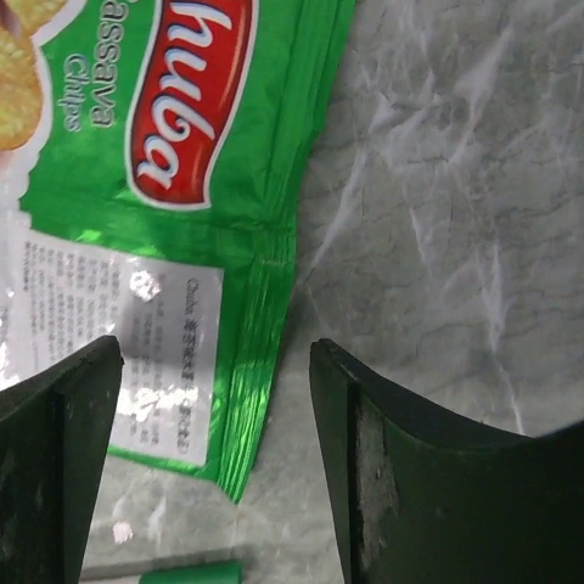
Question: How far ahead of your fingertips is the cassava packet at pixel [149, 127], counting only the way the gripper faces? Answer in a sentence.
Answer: The forward offset of the cassava packet at pixel [149, 127] from the gripper's fingertips along the approach axis is 3.7 cm.

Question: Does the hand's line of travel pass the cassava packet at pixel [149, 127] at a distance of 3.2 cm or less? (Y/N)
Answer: N

